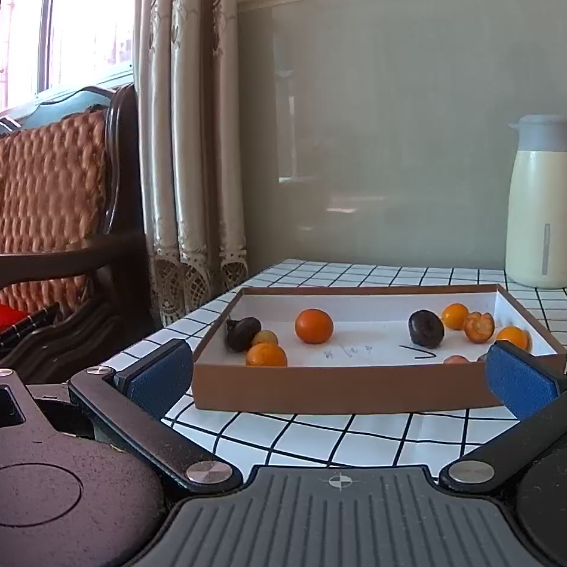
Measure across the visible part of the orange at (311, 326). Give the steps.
Physical span ≈ 4.3 cm
Endpoints: (294, 326), (333, 326)
Span in pixels = 333 - 294 = 39 px
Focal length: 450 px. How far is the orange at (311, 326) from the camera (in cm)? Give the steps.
Depth = focal length × physical span / span in pixels = 450 × 4.3 / 39 = 49.6 cm
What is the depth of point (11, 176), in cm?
101.1
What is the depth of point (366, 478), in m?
0.061
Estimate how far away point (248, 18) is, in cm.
88.0
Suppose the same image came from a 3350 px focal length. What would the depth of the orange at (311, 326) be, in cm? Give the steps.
Depth = focal length × physical span / span in pixels = 3350 × 4.3 / 39 = 369.4 cm
